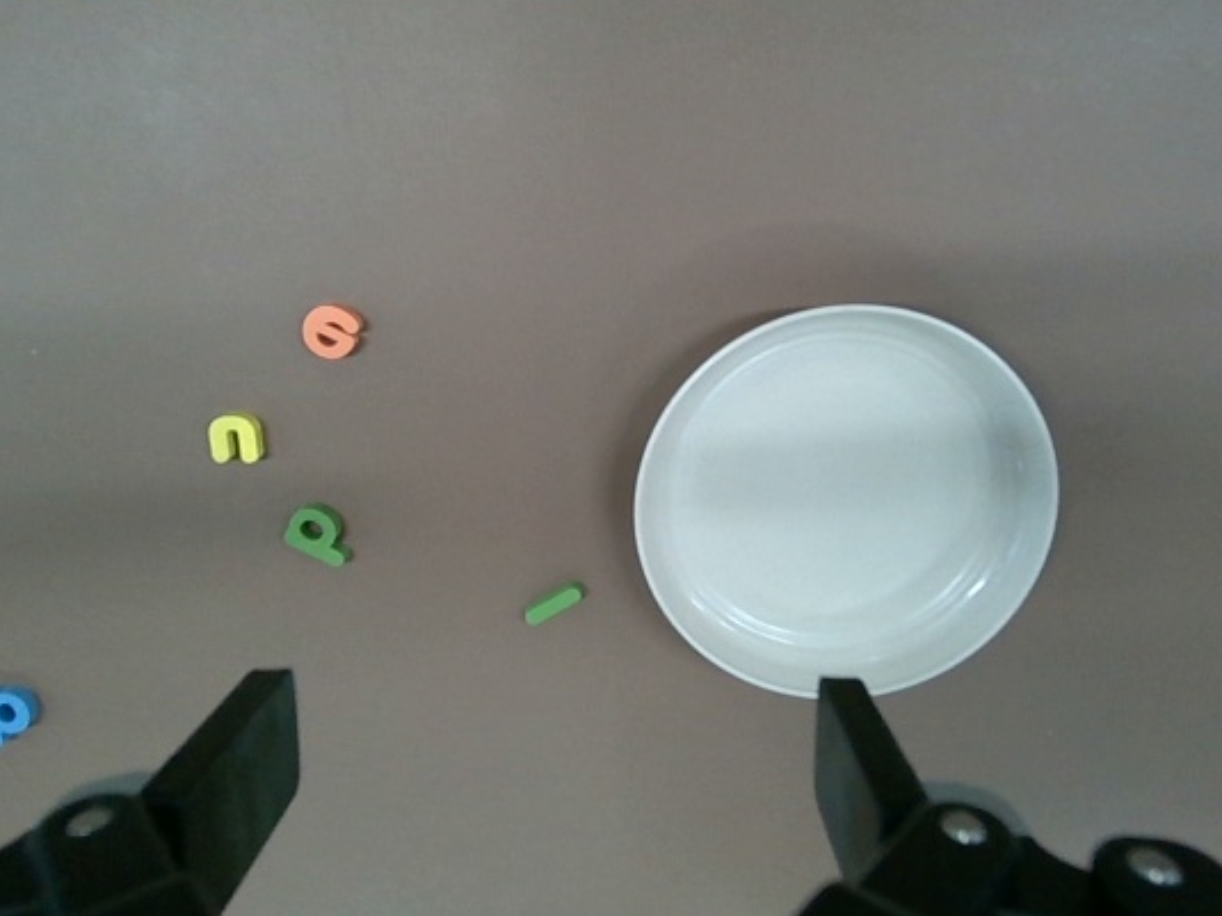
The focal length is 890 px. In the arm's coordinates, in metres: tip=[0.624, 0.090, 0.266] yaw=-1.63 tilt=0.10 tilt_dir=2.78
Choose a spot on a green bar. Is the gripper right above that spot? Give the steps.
Green bar: at (553, 604)
Going straight down, the gripper lands at: (610, 379)
Error right in the picture: about -0.031 m
Error up in the picture: about -0.116 m
Picture right, in the arm's axes = (cos(yaw), sin(yaw)) = (cos(-1.63), sin(-1.63)) = (-0.059, -0.998)
Picture up, in the arm's axes = (-sin(yaw), cos(yaw)) = (0.998, -0.059)
Move = error right * picture right + error up * picture up = -0.031 * (-0.059, -0.998) + (-0.116) * (0.998, -0.059) = (-0.114, 0.038) m
Goal = tip + move = (0.624, 0.090) + (-0.114, 0.038) = (0.510, 0.128) m
Distance to move = sqrt((-0.114)^2 + 0.038^2) = 0.120 m
Lined up (within 0.02 m)? 0.120 >= 0.02, so no
